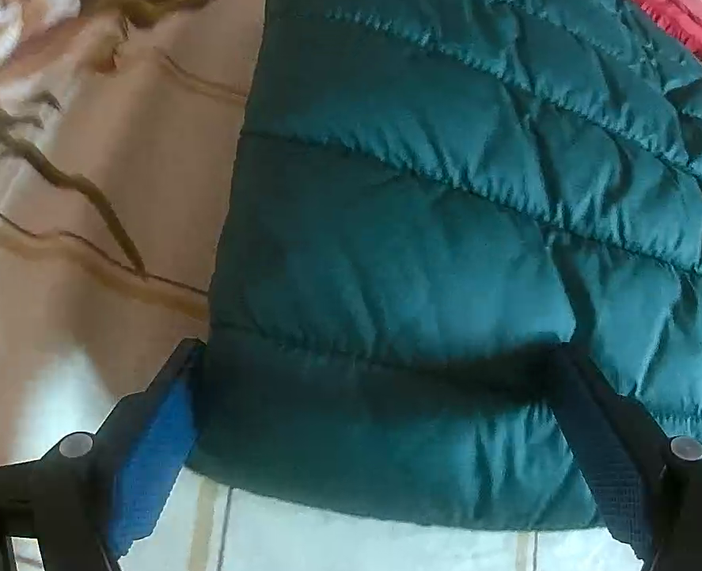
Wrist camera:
Prompt: What distance is point (x=384, y=218) from the camera at? A rough figure will do.
Response: 11 cm.

Prompt: farther from camera: point (x=699, y=135) than point (x=81, y=67)? Reply YES or NO.
Response: NO.

Prompt: Could you work out the distance between point (x=64, y=365) and point (x=119, y=126)? A rough figure will do.
Response: 10 cm.

Prompt: What distance is there between point (x=561, y=78) and point (x=187, y=175)? A rough figure will do.
Response: 14 cm.

Prompt: Please tell me the depth of point (x=64, y=365) as seen from the camera. A rough figure will do.
Response: 13 cm.

Prompt: depth check: point (x=561, y=78) vs point (x=119, y=126), which is farther
Response: Point (x=119, y=126).

